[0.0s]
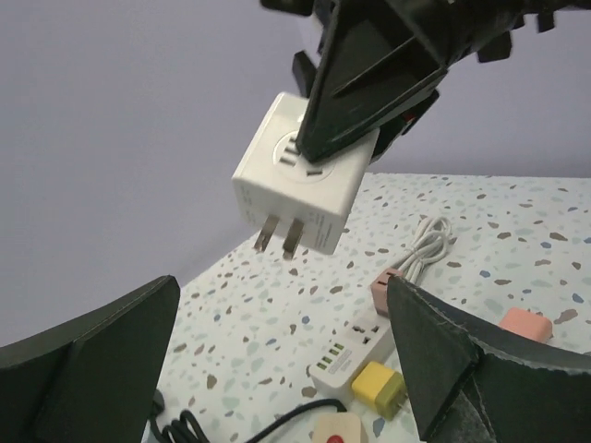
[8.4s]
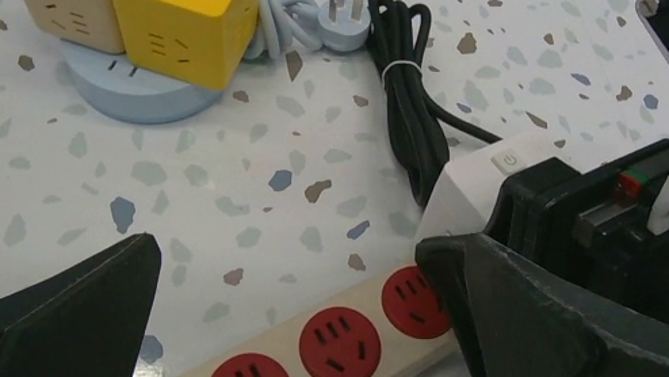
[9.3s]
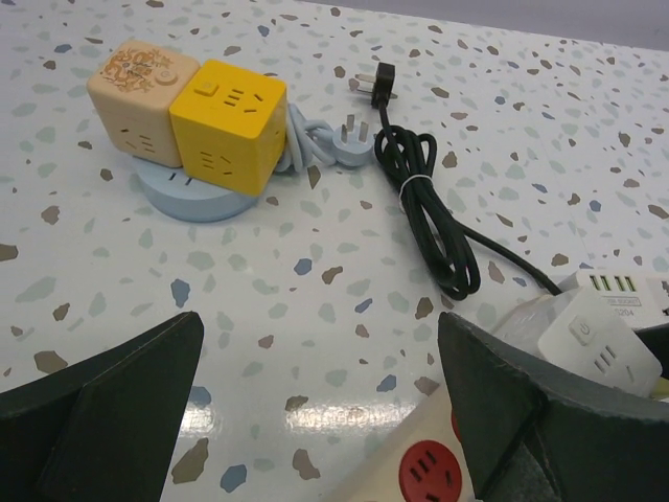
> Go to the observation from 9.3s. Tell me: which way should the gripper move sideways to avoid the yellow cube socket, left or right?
right
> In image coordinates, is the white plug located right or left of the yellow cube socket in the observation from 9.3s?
right
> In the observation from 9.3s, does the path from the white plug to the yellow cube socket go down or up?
up
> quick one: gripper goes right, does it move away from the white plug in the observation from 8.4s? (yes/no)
No
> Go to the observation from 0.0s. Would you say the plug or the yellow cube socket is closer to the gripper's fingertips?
plug
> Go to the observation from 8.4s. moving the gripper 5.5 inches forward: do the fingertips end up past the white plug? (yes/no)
No
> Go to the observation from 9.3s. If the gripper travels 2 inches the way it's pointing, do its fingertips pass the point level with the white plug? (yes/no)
Yes
